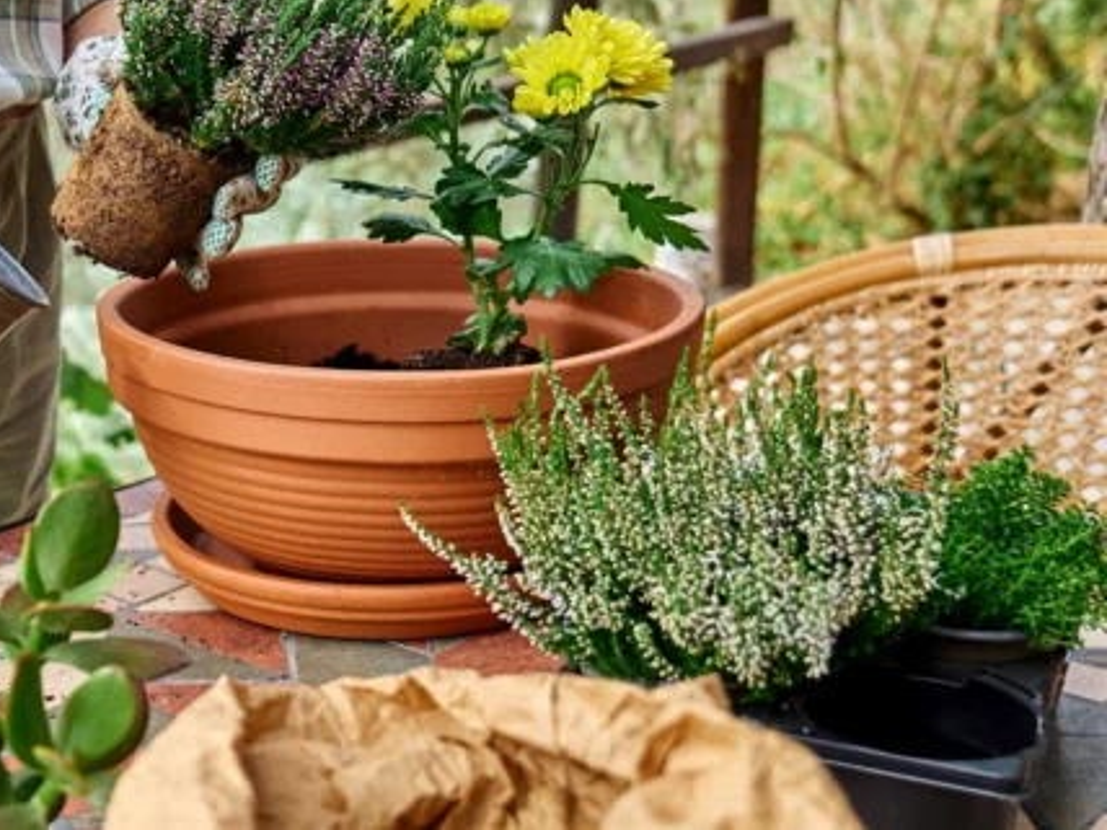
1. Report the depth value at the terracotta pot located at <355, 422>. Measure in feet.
4.8 feet
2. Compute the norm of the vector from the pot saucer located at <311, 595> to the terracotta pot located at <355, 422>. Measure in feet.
0.3 feet
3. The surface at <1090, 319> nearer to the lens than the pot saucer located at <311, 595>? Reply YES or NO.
NO
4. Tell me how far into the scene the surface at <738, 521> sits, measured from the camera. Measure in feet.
4.3 feet
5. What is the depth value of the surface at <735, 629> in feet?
4.1 feet
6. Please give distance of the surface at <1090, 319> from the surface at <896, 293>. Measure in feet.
0.4 feet
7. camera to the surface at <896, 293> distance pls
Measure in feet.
6.0 feet
